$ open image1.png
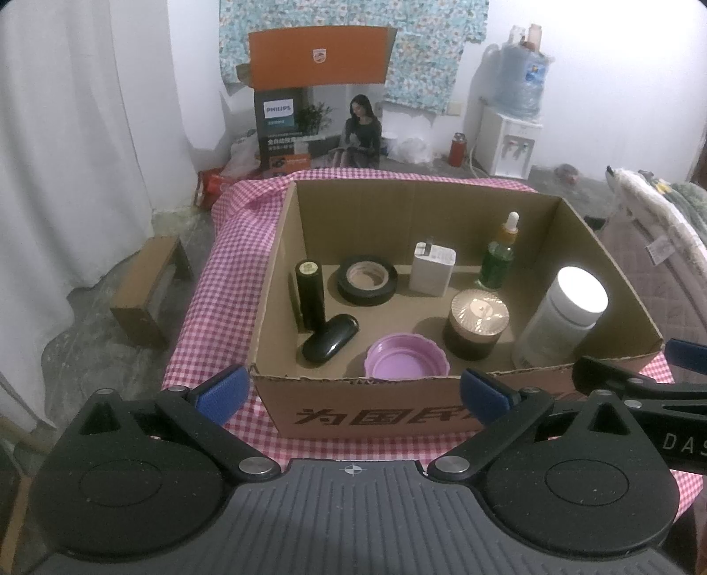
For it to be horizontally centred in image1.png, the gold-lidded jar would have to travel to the left.
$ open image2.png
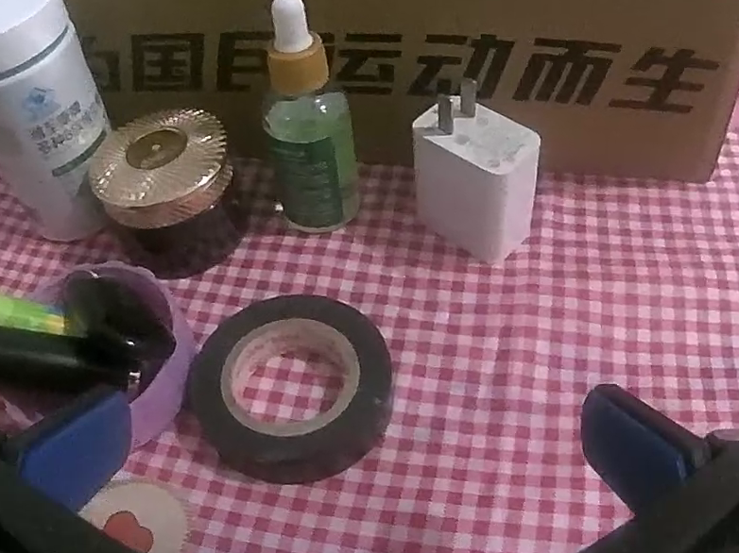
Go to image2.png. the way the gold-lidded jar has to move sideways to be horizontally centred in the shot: right.
